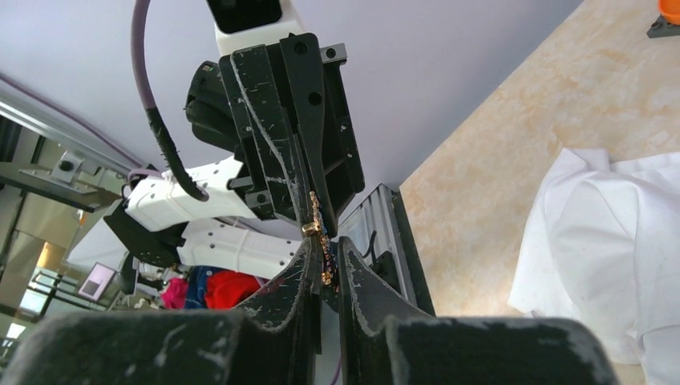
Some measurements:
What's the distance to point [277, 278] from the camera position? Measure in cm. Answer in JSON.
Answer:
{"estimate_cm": 9.6}
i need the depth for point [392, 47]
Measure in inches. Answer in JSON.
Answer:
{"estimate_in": 25.0}
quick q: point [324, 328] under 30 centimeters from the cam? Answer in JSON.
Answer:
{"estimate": false}
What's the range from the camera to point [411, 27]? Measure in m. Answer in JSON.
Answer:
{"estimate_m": 0.616}
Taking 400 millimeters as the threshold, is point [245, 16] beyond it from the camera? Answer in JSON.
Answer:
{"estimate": false}
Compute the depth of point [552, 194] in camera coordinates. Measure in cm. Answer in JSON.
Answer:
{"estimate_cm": 33.3}
